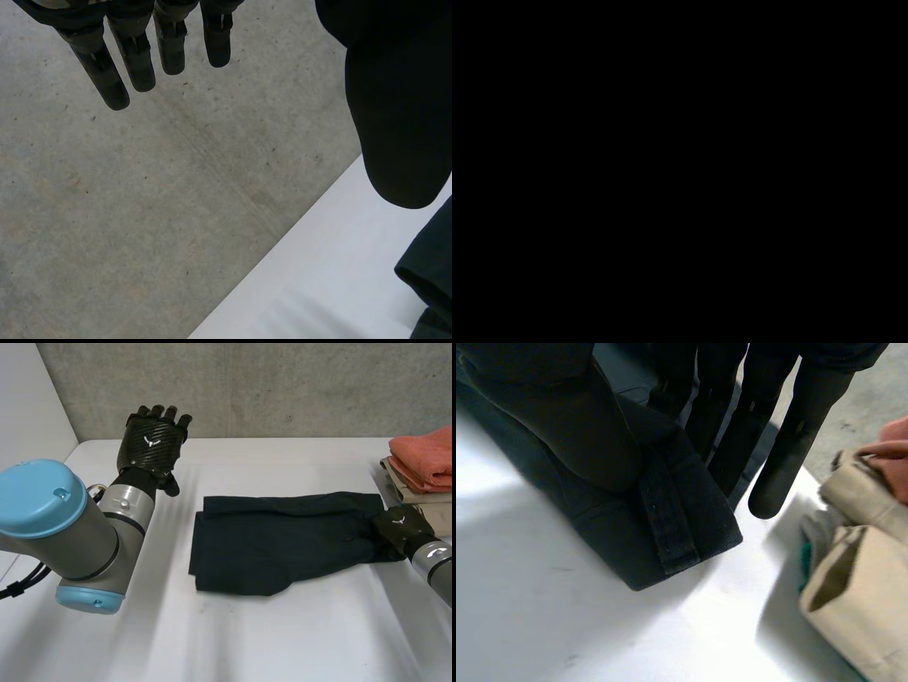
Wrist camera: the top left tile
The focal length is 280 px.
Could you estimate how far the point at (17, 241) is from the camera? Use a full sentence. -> In this image, the depth of the point at (17, 241) is roughly 0.547 m.
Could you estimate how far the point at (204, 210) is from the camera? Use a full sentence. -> In this image, the depth of the point at (204, 210) is roughly 0.634 m.
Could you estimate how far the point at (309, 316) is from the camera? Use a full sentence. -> In this image, the depth of the point at (309, 316) is roughly 0.367 m.
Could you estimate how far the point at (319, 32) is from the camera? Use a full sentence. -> In this image, the depth of the point at (319, 32) is roughly 0.751 m.
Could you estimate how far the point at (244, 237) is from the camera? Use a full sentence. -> In this image, the depth of the point at (244, 237) is roughly 0.647 m.
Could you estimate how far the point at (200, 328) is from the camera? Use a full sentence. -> In this image, the depth of the point at (200, 328) is roughly 0.582 m.
